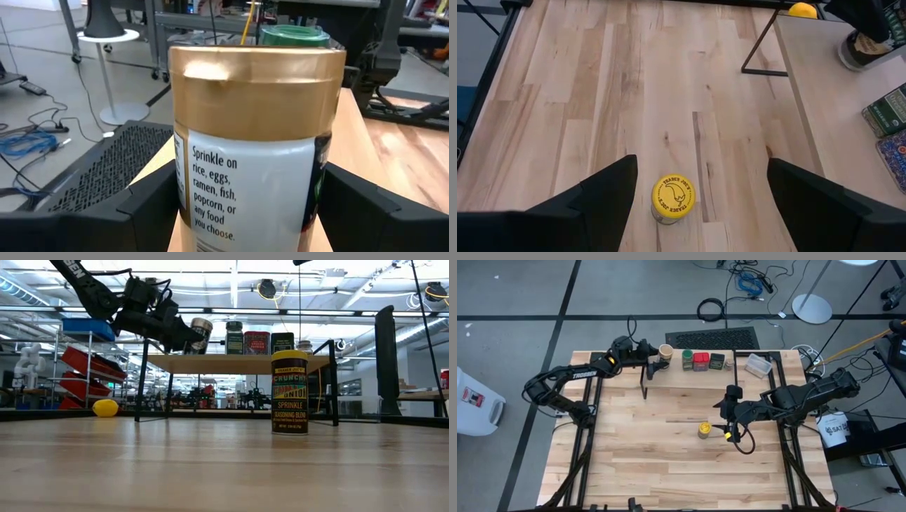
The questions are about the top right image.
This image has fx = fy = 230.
| end effector line-up move for the jar located at (672, 196) (m; count right and up as positive) | -0.02, -0.10 |
| tool tip to the jar located at (672, 196) along axis (m) | 0.11 |
